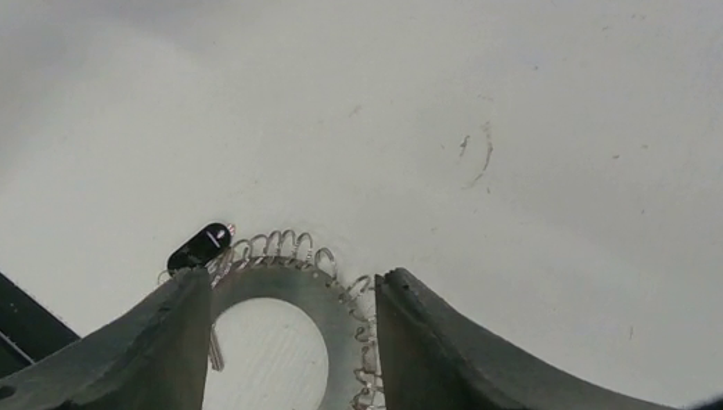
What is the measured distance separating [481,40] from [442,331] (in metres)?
0.345

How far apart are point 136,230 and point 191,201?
46 mm

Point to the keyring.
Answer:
(338, 348)

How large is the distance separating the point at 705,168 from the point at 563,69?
0.099 m

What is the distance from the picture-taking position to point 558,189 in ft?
1.176

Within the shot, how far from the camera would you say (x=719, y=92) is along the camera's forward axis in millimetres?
363

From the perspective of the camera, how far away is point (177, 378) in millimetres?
104

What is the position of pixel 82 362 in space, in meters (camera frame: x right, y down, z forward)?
(-0.040, 0.023, 0.082)

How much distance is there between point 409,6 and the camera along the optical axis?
438 mm

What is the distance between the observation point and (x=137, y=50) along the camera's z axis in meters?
0.484

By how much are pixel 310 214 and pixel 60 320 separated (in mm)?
192

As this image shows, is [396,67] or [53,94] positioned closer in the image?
[396,67]

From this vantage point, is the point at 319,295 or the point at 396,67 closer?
the point at 319,295

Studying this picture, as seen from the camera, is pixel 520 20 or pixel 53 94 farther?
pixel 53 94

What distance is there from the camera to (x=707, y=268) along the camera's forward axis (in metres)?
0.325

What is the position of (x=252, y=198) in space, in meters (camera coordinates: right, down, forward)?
(-0.075, -0.004, 0.401)

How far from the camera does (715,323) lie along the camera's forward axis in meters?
0.314

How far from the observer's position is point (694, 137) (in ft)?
1.164
